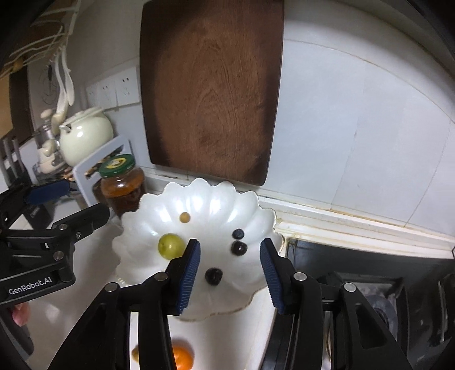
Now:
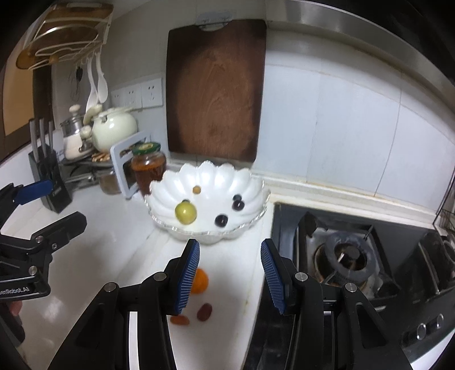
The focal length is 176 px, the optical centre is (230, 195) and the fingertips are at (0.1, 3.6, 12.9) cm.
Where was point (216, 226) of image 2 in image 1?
[207, 283]
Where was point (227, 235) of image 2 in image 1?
[220, 306]
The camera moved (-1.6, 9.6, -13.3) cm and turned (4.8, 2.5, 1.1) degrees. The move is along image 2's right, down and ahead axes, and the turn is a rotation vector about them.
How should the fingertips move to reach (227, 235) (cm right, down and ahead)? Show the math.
Match in image 1: (220, 306)
Lens distortion: too large to triangulate
Depth by eye: about 31.3 cm
Right of the camera: about -0.4 cm
Down from the camera: about 7.3 cm
From the fingertips = (right, down, depth) - fingertips = (-0.4, 7.3, 31.3) - (0.1, 3.6, 12.9) = (-0.5, 3.7, 18.4) cm
Is that point where the fingertips would close? no
